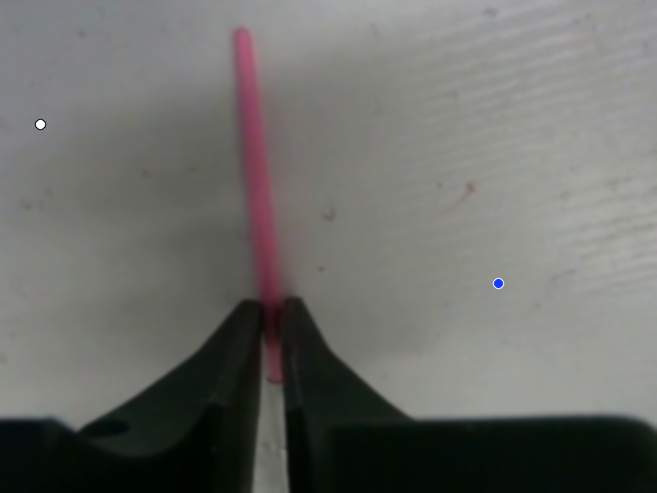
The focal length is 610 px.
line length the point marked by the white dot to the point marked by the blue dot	11 centimeters
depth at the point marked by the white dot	14 centimeters
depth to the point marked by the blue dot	15 centimeters
